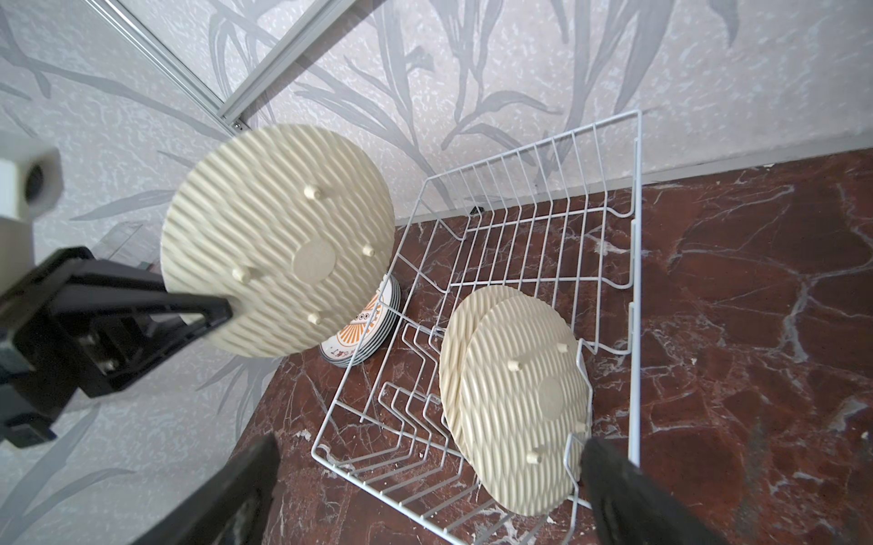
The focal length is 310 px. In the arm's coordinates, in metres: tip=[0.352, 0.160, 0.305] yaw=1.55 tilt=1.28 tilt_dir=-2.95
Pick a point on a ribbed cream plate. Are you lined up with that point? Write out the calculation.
Ribbed cream plate: pixel (277, 237)
Where the gripper would land if lowered straight down: (614, 536)
Gap right in the picture ≈ -0.105 m
Gap up in the picture ≈ 0.132 m
Picture right, in the arm's axes = (cos(yaw), sin(yaw)) = (cos(1.55), sin(1.55)) = (0.021, 1.000)
Picture up, in the arm's axes = (-sin(yaw), cos(yaw)) = (-1.000, 0.021)
Move = gap right × picture right + gap up × picture up = -0.105 × (0.021, 1.000) + 0.132 × (-1.000, 0.021) = (-0.134, -0.102) m
Target = tip + move = (0.352, 0.160) + (-0.134, -0.102) = (0.218, 0.058) m
Length of the move = √((-0.134)² + (-0.102)²) = 0.168 m
Lined up (within 0.02 m)? 0.168 ≥ 0.02, so no
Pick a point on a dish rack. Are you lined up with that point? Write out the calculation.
Dish rack: pixel (547, 233)
Where the gripper would land if lowered straight down: (614, 536)
Gap right in the picture ≈ 0.036 m, after correcting for the viewing angle (in raw pixels, the point is left of the landing spot)
Gap up in the picture ≈ 0.348 m
Picture right, in the arm's axes = (cos(yaw), sin(yaw)) = (cos(1.55), sin(1.55)) = (0.021, 1.000)
Picture up, in the arm's axes = (-sin(yaw), cos(yaw)) = (-1.000, 0.021)
Move = gap right × picture right + gap up × picture up = 0.036 × (0.021, 1.000) + 0.348 × (-1.000, 0.021) = (-0.347, 0.043) m
Target = tip + move = (0.352, 0.160) + (-0.347, 0.043) = (0.005, 0.203) m
Length of the move = √((-0.347)² + 0.043²) = 0.350 m
Lined up (within 0.02 m)? 0.350 ≥ 0.02, so no
